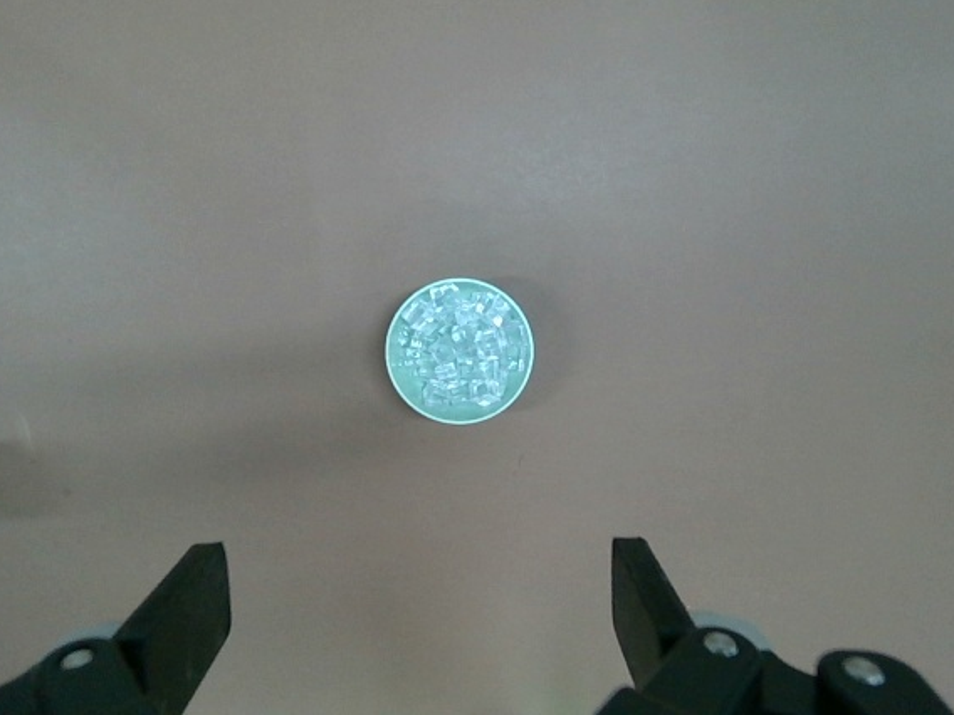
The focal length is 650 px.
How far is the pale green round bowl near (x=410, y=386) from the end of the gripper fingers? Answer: Roughly 44.1 centimeters.
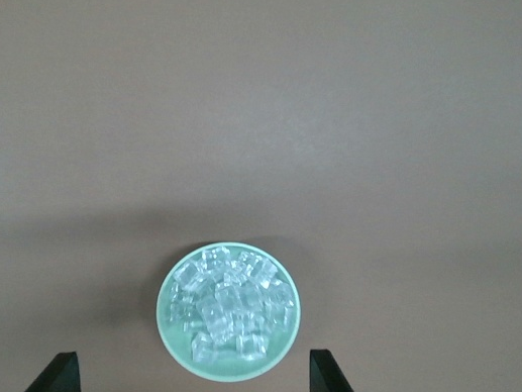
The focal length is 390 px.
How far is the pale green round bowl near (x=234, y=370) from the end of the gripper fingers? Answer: Roughly 23.6 centimeters.
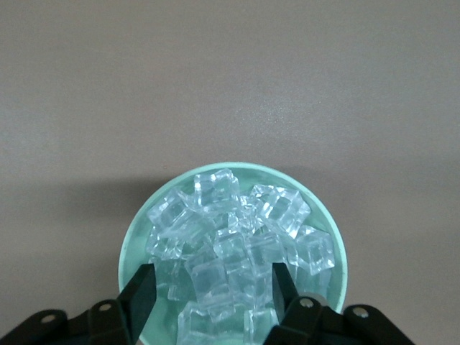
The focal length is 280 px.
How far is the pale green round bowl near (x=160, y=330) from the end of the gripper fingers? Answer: Roughly 5.3 centimeters.
